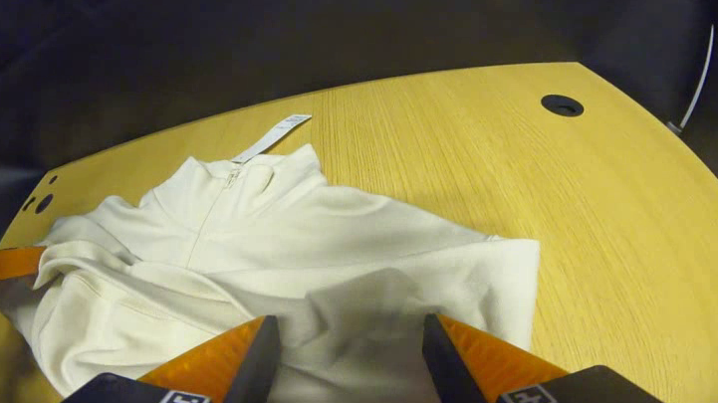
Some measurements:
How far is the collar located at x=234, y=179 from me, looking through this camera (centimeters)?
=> 30.7 centimeters
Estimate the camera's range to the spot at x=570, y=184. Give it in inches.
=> 9.3 inches
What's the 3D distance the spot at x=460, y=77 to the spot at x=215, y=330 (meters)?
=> 0.439 meters
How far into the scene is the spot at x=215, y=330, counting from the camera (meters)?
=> 0.169 meters
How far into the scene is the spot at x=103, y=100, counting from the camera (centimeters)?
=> 33.9 centimeters
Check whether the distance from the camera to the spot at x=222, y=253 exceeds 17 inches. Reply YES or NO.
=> NO
